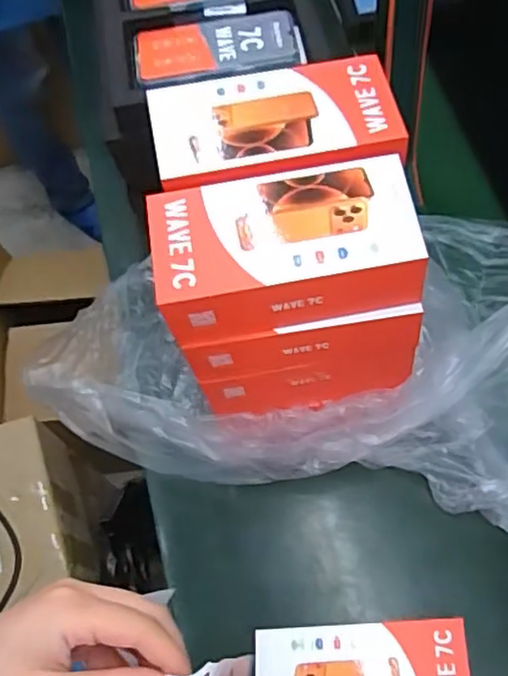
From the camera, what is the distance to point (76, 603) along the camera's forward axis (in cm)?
29.6

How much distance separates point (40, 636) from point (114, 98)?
1.717ft

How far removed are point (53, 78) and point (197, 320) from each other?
124.6 cm

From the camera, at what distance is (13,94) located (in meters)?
1.599

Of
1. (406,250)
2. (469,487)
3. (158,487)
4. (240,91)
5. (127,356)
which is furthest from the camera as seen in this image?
(127,356)

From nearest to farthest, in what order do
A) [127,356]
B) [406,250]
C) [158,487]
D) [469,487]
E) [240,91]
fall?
[406,250] < [240,91] < [469,487] < [158,487] < [127,356]

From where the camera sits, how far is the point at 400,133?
18.68 inches

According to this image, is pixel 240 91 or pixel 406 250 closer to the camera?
pixel 406 250

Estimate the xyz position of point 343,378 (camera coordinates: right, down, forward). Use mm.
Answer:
(80, 38, 548)

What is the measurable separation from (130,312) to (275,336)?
11.92 inches

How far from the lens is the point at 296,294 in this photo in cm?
43.2

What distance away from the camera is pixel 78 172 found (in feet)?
5.640

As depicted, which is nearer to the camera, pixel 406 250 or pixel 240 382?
pixel 406 250

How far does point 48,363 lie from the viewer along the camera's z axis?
75.4 cm

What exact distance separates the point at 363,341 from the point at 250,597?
0.280 meters

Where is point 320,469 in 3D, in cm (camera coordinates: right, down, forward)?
(6.6, 12.9, 59.3)

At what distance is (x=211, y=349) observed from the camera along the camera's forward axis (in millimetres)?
478

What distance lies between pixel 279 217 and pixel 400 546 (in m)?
0.348

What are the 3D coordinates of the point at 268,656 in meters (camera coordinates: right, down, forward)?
(0.013, 0.273, 0.508)

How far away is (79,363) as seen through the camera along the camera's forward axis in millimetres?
746

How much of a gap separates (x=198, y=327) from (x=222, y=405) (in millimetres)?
123

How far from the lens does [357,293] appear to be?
1.448 feet

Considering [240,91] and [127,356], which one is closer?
[240,91]
